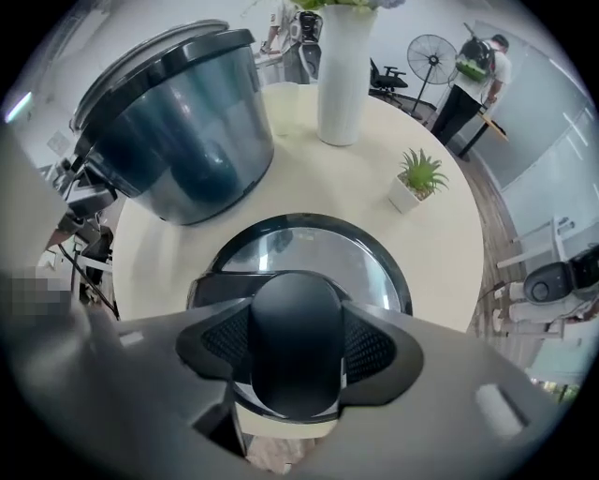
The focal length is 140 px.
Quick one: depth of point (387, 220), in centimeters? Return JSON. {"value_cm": 18.3}
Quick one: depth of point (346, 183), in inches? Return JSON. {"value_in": 8.3}
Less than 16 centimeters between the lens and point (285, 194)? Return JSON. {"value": false}
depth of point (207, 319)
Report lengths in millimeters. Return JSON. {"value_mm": 73}
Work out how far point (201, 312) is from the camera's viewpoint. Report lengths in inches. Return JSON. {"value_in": 3.1}
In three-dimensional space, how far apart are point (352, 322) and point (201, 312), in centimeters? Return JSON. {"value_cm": 10.2}
